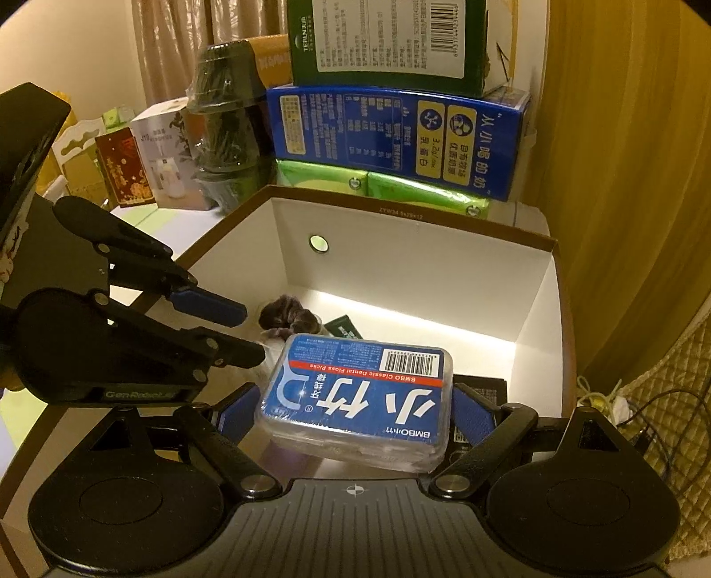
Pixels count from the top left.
- What's the minimum gripper opening that fits around the blue floss-pick box? In centimetres, please. Number only.
= 5.1
- Could you estimate how far the blue floss-pick box is from the camera? In centimetres, please. Number only.
= 12.8
